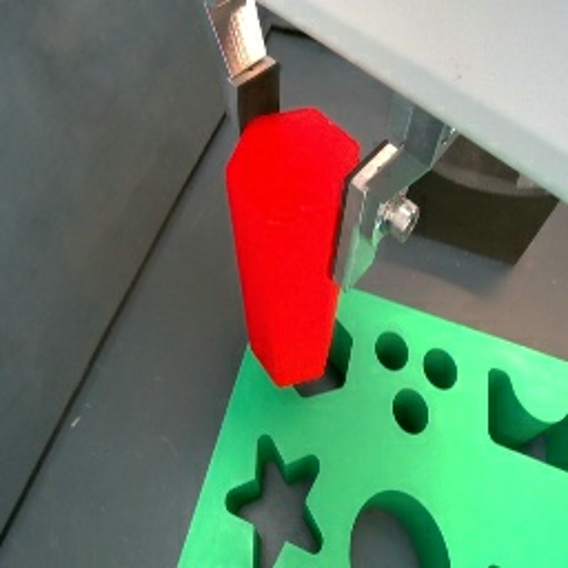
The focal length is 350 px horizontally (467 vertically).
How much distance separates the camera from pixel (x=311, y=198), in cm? About 11.6 centimeters
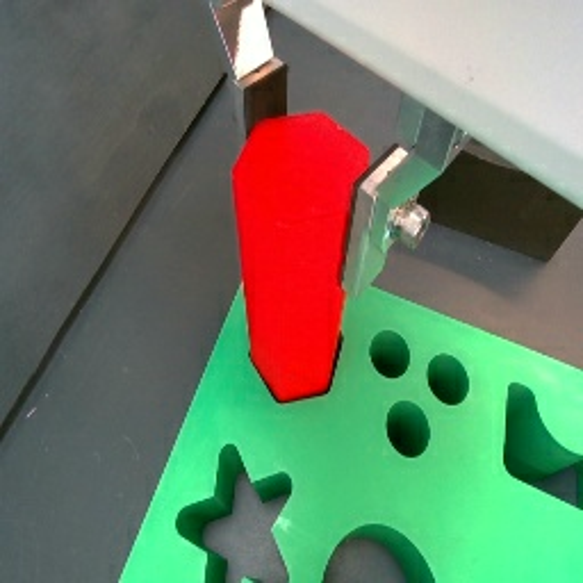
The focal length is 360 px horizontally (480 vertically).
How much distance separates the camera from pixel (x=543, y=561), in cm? About 15.5 centimeters
